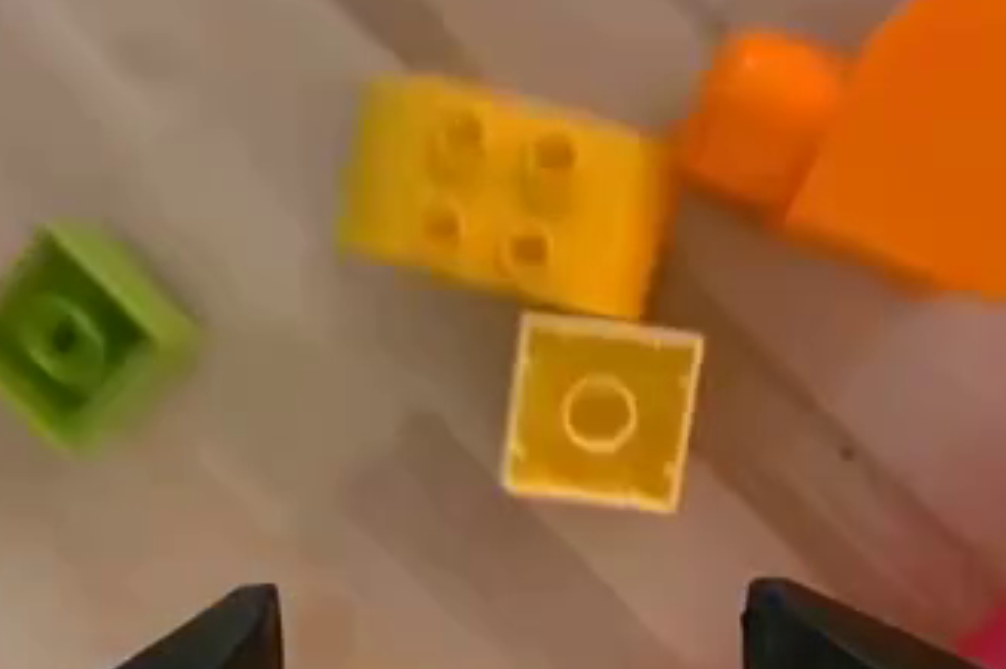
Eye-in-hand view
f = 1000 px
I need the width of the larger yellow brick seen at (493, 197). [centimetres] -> 3.3cm.
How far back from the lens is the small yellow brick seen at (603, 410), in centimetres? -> 17.8cm.
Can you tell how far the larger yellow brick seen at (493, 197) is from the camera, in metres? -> 0.175m.
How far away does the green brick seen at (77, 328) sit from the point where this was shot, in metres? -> 0.190m.
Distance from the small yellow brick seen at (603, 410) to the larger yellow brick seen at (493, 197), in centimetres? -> 4.2cm.
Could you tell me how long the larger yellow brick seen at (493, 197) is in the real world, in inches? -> 2.3in.
